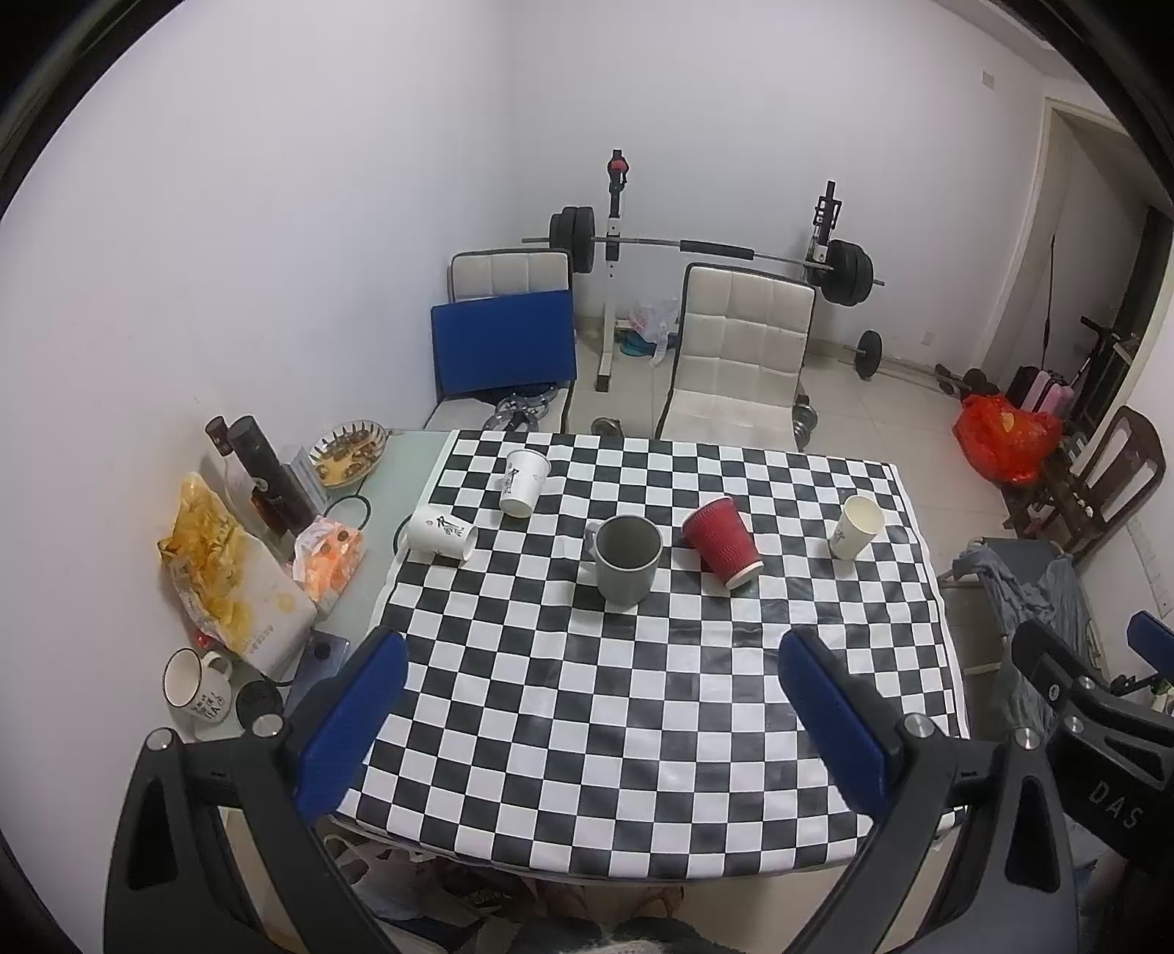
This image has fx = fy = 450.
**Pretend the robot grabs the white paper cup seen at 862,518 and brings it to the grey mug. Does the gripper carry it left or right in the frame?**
left

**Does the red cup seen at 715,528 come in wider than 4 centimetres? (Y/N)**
Y

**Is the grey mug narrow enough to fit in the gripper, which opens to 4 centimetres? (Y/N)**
N

